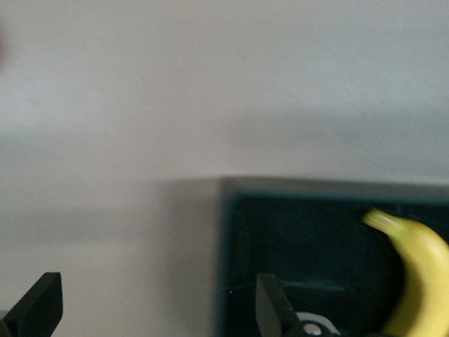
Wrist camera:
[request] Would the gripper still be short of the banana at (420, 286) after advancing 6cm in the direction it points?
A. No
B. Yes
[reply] B.
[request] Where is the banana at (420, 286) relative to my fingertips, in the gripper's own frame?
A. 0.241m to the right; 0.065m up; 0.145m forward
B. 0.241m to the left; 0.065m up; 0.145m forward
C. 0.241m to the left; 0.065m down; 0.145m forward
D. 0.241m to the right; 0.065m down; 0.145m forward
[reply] D.
